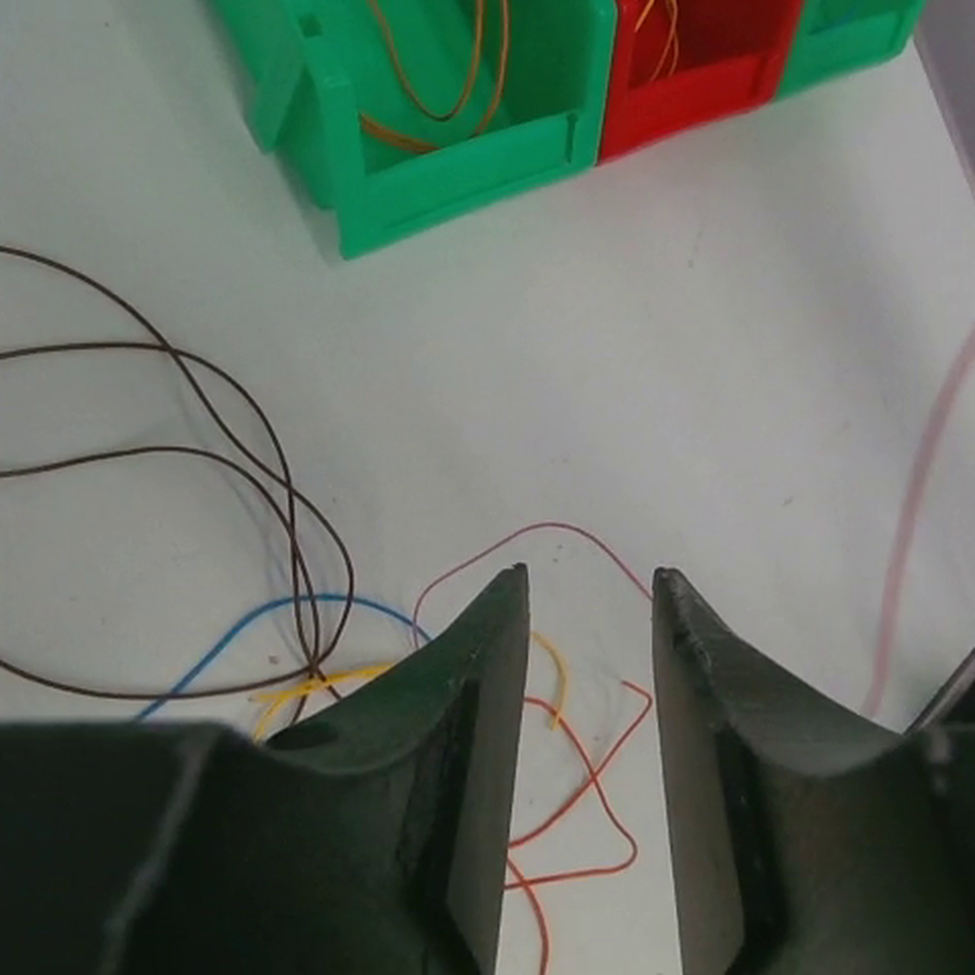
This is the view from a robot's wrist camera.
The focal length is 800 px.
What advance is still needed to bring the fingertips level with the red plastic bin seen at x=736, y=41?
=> 33.8 cm.
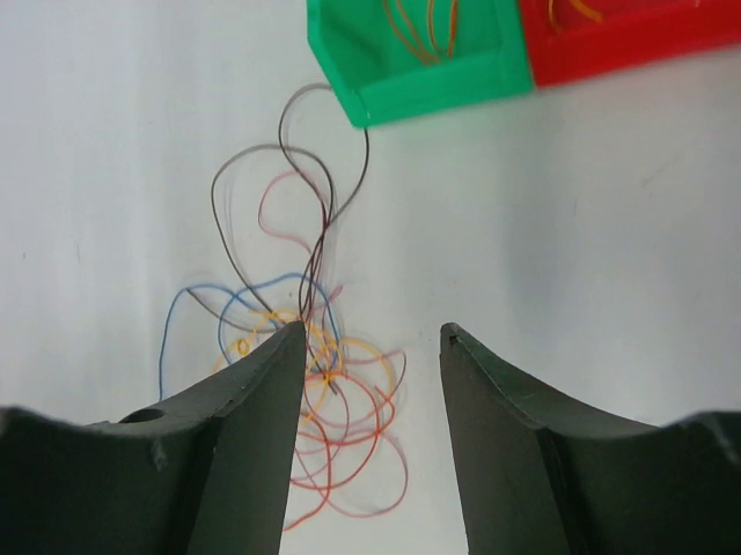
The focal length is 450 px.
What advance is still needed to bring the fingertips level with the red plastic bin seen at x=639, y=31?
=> 15.0 cm.
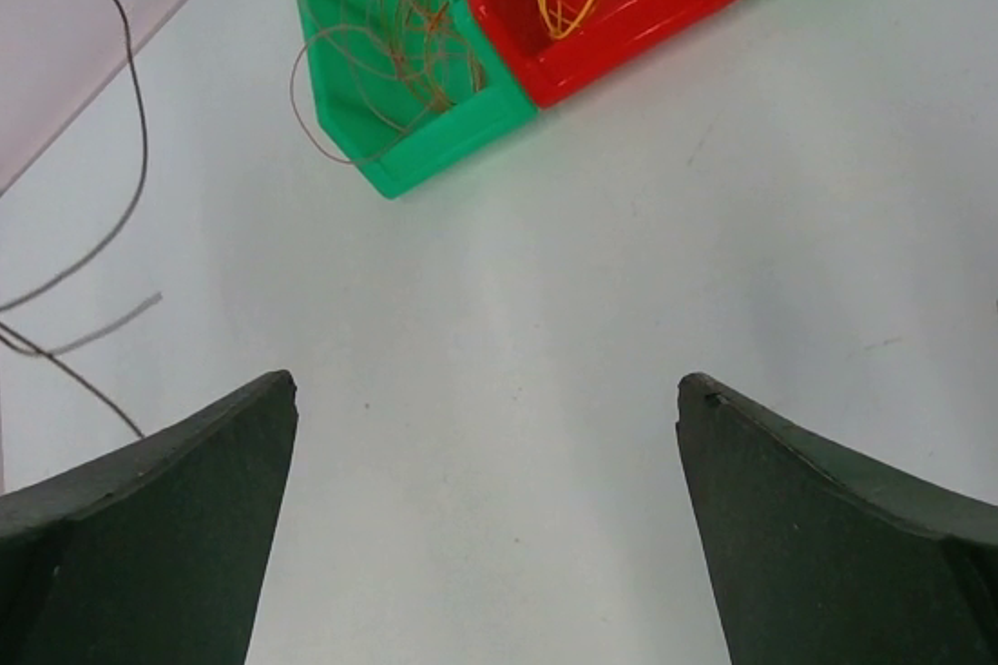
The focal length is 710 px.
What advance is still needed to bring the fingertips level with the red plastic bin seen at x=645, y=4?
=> 26.1 cm.
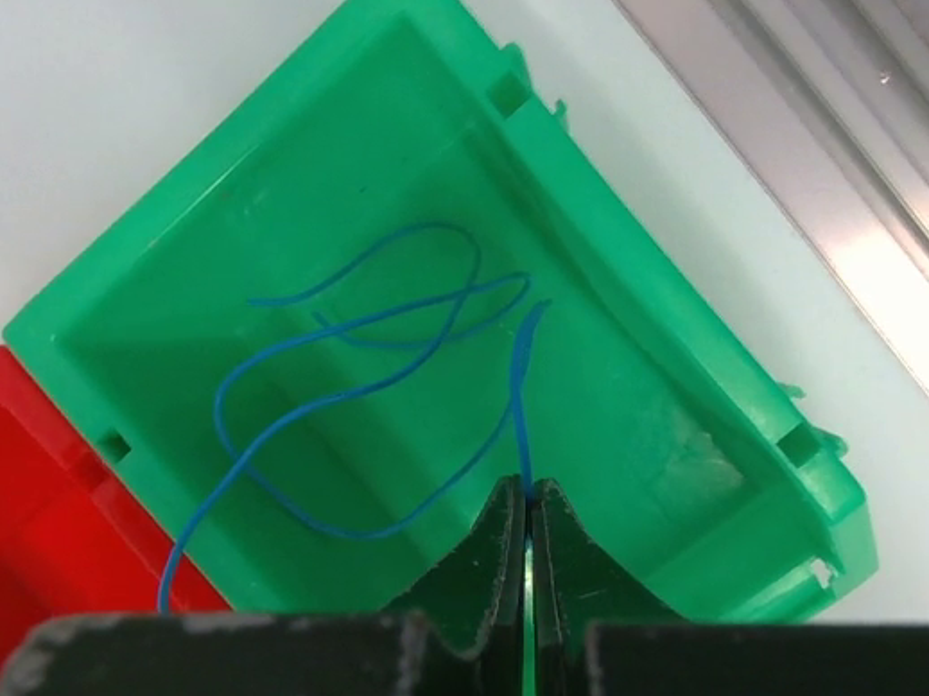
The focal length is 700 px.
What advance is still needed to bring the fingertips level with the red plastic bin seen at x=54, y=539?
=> 3.5 cm.
